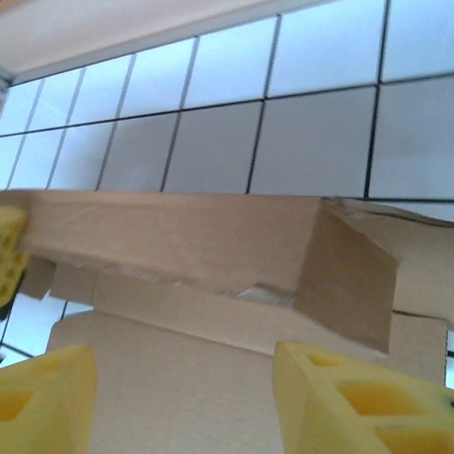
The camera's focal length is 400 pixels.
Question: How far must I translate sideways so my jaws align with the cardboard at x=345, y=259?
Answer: 69 mm to the right

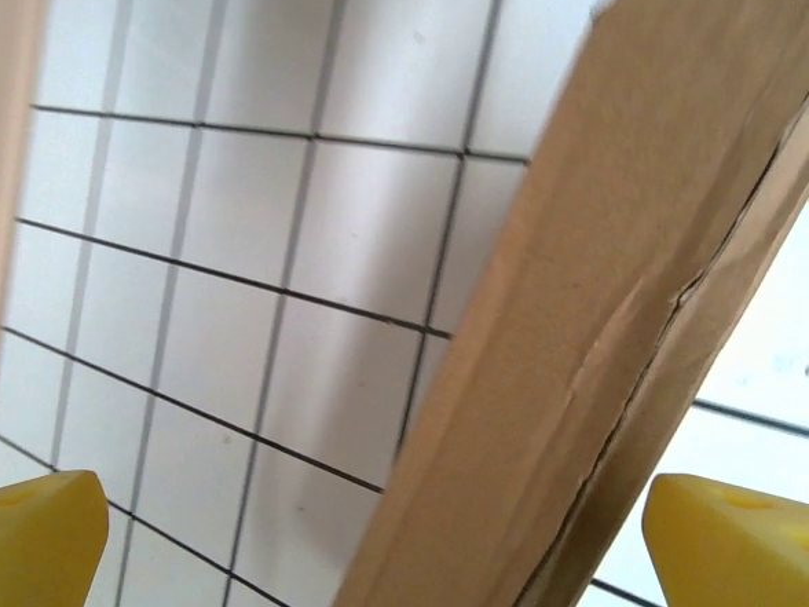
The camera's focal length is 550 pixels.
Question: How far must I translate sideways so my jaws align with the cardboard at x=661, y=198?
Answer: 55 mm to the right

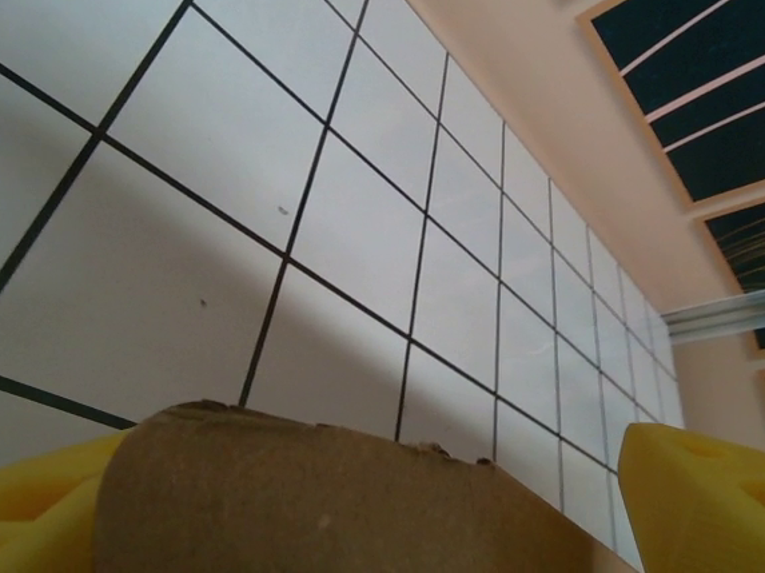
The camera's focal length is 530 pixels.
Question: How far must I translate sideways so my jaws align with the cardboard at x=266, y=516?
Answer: 15 mm to the left

